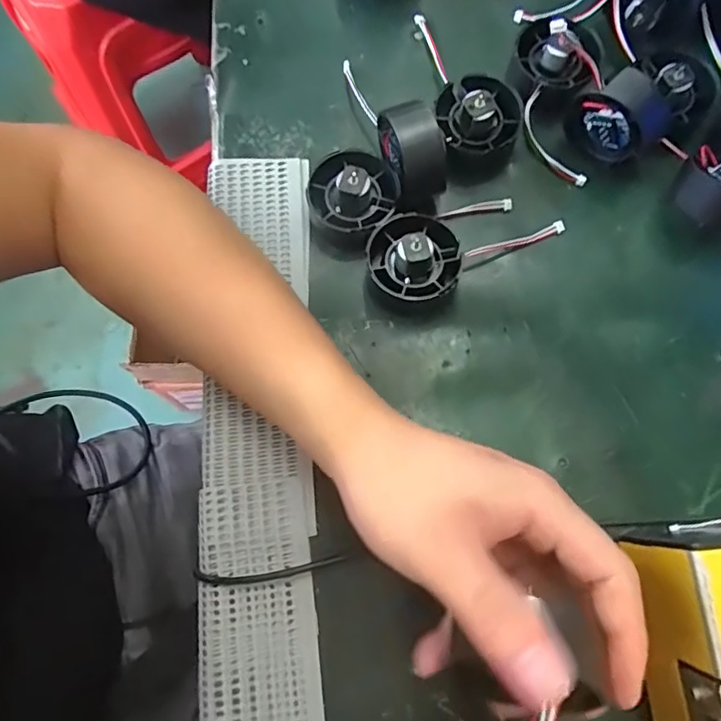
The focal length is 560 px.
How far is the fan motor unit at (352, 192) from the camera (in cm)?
32.7
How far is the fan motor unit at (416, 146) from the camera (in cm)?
32.2
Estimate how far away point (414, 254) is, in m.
0.299
